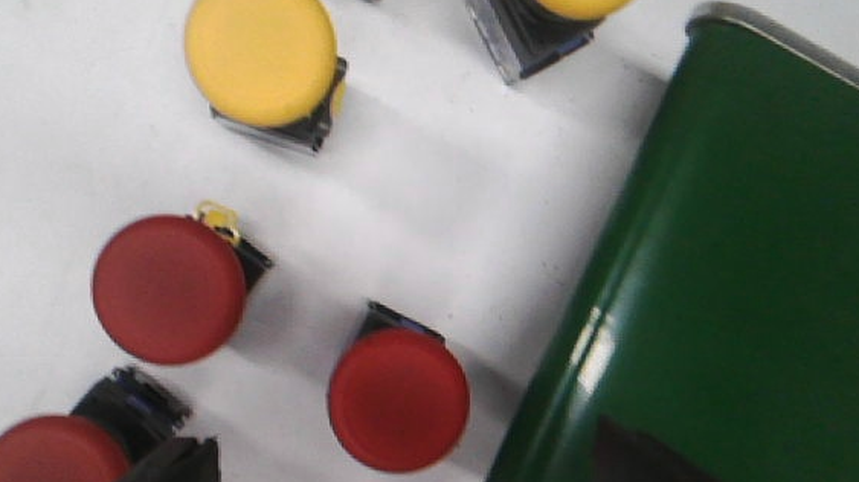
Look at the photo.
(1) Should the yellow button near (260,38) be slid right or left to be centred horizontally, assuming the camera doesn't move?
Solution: right
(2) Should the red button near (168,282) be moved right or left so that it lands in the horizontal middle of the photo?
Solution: right
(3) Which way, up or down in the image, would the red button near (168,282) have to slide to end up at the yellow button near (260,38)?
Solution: up
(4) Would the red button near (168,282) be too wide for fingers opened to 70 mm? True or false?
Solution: false
